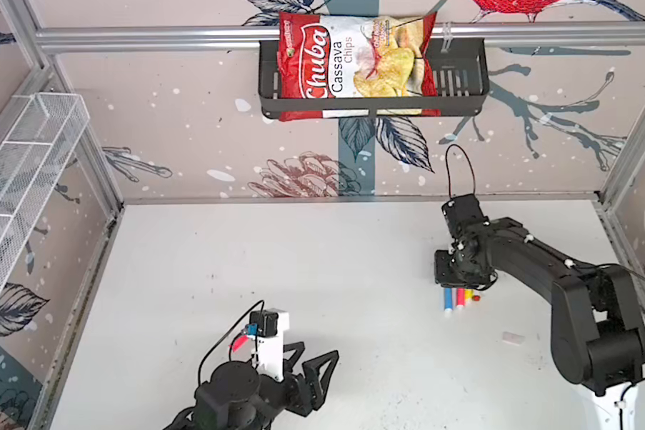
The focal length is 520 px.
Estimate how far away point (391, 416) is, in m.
0.904
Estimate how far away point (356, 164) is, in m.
1.210
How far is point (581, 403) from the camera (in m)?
0.624
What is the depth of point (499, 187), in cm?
126.8
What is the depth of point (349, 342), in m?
0.983
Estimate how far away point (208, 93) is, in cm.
107.3
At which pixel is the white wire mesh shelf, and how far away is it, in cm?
(14, 174), 84.7 cm
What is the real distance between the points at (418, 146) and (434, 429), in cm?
61.7
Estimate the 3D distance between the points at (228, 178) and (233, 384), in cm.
73.2
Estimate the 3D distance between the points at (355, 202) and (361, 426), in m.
0.561
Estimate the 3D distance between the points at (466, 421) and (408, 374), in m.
0.125
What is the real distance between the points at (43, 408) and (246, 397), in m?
0.606
